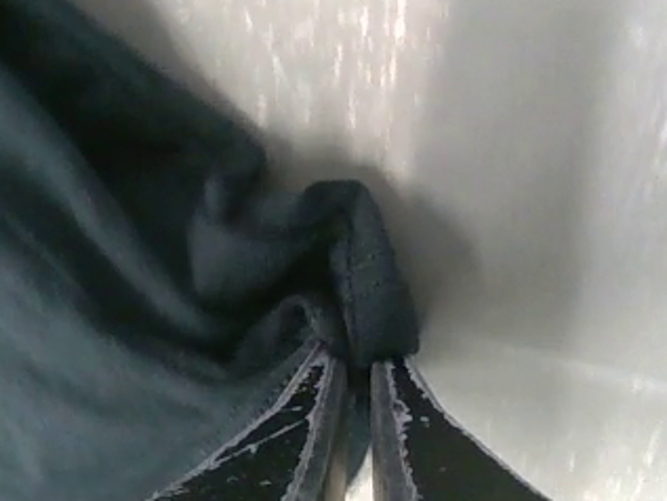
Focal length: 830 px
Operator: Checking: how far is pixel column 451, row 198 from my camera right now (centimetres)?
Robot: 14 centimetres
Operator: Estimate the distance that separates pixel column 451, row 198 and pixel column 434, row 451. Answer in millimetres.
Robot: 53 millimetres
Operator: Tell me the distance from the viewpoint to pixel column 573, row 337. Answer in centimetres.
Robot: 14 centimetres
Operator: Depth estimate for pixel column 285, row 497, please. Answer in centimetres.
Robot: 8 centimetres
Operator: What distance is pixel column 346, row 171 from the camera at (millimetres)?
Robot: 138 millimetres
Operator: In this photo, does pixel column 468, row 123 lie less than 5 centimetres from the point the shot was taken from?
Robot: No
